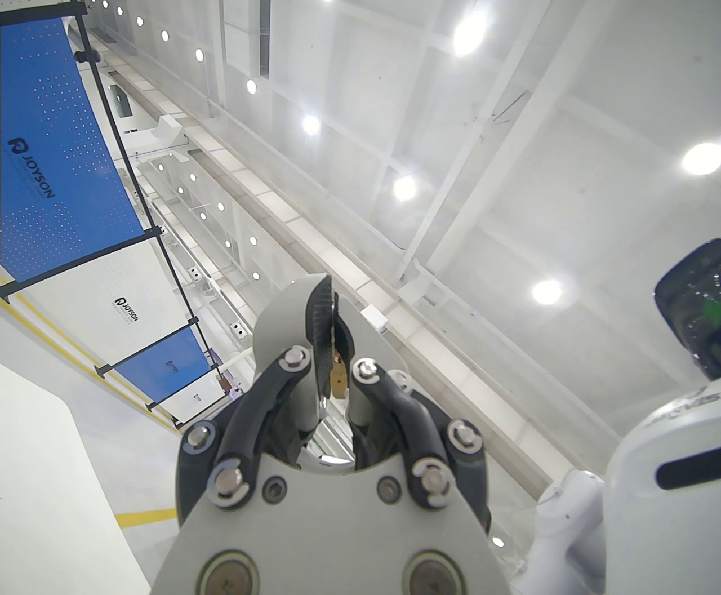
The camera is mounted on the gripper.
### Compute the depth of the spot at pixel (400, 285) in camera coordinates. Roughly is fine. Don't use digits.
four hundred seventy-eight centimetres

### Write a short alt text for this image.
A robot gripper pointing up into a bright white hall, with blue and white panels to the left and a white robot to the right.

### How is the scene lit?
Brightly, by many ceiling lights

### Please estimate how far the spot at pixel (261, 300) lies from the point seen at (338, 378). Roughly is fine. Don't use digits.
seven hundred forty-eight centimetres

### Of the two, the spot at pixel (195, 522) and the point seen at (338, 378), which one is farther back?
the point seen at (338, 378)

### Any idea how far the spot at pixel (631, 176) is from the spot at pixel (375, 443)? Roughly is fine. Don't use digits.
three hundred fifty-eight centimetres

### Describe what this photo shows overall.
A grey and black two-fingered gripper fills the lower middle of the view, with a small brass-coloured object between its fingers. Behind it is a large white indoor hall with many round ceiling lights, seen at a tilt. Blue and white panels in black frames stand on the left, and part of a white robot with a glossy dark head is on the right.

